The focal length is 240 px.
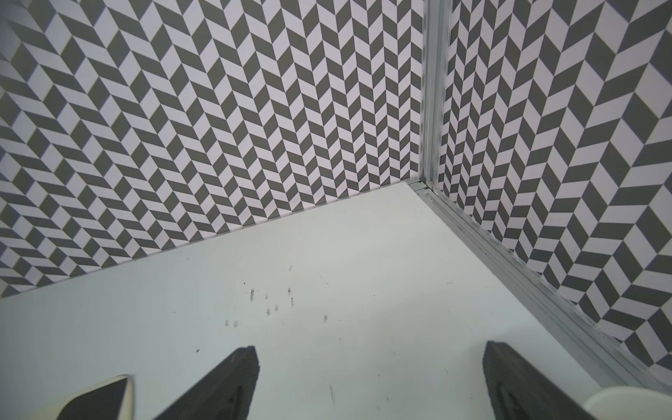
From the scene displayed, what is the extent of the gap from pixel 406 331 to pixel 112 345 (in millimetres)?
375

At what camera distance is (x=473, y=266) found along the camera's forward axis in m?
0.319

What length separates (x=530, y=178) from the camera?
0.326m

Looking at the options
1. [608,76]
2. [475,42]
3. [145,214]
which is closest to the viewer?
[608,76]

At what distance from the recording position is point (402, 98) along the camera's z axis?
1.486 ft

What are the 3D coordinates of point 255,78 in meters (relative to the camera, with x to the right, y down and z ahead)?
(-0.135, -0.200, 0.369)

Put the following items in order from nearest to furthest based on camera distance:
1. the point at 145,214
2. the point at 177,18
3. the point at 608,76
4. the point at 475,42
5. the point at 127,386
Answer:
the point at 608,76
the point at 127,386
the point at 177,18
the point at 475,42
the point at 145,214

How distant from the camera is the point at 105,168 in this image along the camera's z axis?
0.371m

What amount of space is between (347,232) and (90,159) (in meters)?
0.413

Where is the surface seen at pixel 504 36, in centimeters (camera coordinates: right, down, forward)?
(21.3, -21.7, 30.8)

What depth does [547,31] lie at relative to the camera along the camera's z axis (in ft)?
0.854

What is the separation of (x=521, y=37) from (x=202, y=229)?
0.581 meters

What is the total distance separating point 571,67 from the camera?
25.0cm

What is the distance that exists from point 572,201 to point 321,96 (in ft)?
1.253

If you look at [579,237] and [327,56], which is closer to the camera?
[579,237]

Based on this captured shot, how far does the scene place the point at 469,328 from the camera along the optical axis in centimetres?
26.0

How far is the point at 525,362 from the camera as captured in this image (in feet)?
0.251

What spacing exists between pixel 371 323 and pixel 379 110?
354 millimetres

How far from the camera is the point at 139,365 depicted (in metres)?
0.278

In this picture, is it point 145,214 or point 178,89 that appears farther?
point 145,214

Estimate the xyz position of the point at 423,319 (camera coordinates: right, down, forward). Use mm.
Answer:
(95, 114, 274)

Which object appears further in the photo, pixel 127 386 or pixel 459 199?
pixel 459 199

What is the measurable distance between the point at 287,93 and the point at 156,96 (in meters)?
0.190
